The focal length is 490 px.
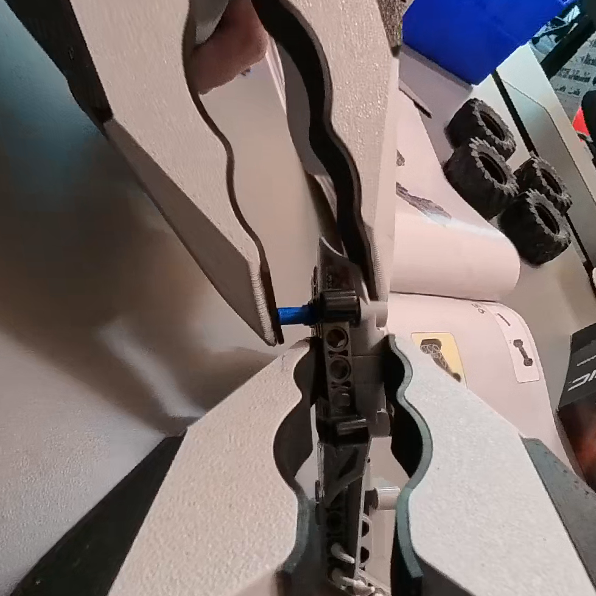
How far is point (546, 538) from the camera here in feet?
0.212

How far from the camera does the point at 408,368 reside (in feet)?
0.366

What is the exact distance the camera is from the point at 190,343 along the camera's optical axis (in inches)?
7.27

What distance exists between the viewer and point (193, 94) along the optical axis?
0.131 m

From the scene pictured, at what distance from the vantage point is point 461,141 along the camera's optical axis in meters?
0.403

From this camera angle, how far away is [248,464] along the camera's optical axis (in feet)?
0.277

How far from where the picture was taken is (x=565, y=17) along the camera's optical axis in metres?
4.387

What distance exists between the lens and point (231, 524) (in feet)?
0.238

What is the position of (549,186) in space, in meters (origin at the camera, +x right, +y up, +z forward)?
(0.211, 0.088, 0.406)

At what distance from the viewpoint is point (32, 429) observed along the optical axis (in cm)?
14.3
